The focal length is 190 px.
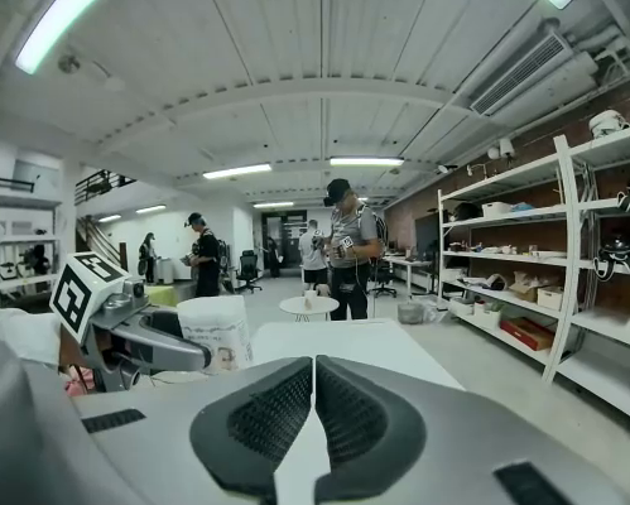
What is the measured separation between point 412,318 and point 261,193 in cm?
485.9

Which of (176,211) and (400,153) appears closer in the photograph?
(400,153)

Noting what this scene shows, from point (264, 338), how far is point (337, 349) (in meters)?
0.306

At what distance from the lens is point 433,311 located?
2540mm

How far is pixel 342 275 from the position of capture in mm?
1729

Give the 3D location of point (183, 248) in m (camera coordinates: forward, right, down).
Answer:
(4.918, -3.810, -0.163)

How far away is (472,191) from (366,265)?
2001 millimetres

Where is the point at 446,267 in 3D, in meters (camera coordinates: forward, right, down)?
(2.924, 2.271, 0.230)

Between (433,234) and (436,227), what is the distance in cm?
17.4

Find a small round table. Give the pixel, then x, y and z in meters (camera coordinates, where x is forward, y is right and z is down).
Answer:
[309,304], at (1.539, -0.041, 0.433)

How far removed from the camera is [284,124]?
8.549 ft

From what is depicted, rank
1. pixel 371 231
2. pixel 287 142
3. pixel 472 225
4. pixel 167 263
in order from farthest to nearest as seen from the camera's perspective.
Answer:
pixel 167 263
pixel 287 142
pixel 472 225
pixel 371 231

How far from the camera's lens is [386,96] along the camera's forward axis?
67.96 inches

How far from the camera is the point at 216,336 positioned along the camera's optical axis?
163 mm

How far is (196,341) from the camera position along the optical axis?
0.163m

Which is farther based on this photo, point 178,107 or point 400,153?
point 400,153

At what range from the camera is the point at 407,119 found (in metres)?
2.371

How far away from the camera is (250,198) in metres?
5.257

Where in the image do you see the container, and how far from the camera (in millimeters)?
(216,331), 163 millimeters
